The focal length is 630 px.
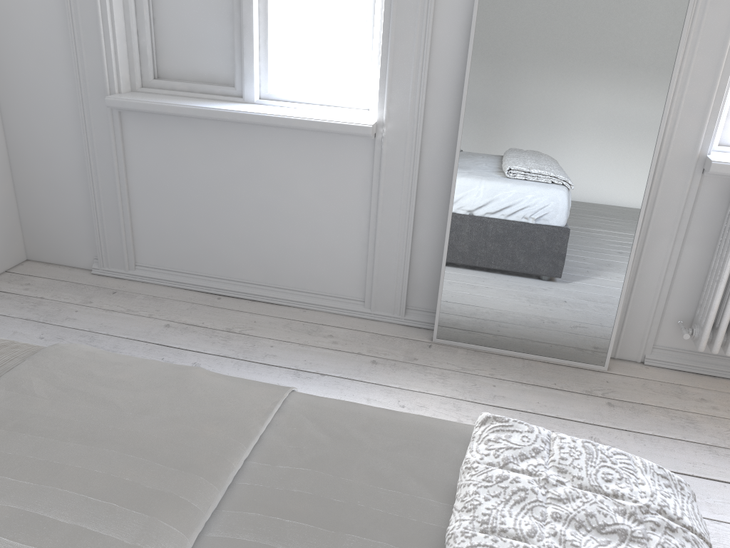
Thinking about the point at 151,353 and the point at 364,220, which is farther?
the point at 364,220

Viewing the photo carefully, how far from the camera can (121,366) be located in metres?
1.29

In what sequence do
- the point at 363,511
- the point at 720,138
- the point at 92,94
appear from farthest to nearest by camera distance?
the point at 92,94 → the point at 720,138 → the point at 363,511

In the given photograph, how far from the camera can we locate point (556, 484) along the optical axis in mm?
978

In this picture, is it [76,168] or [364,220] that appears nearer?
[364,220]

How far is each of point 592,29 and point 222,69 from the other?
1.42m

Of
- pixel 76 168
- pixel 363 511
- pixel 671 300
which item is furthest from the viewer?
pixel 76 168

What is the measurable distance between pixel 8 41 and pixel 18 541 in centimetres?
241

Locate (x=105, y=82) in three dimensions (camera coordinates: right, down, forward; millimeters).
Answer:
(-1036, -756, 2527)

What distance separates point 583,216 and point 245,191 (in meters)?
1.32

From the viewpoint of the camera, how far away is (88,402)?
112 cm

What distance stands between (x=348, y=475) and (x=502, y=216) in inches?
57.7

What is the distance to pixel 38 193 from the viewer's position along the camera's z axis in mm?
2844

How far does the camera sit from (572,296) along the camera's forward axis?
7.67 feet

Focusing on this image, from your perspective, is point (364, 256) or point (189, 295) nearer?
point (364, 256)

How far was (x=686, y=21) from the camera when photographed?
77.6 inches

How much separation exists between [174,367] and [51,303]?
1596 millimetres

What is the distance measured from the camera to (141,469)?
0.96 meters

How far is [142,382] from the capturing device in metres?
1.22

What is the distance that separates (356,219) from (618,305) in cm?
104

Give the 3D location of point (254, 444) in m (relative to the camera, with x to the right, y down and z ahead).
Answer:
(-0.19, 0.30, 1.09)

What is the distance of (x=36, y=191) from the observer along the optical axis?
9.33 feet

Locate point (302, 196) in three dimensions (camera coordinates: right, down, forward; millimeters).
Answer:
(-252, -303, 2552)
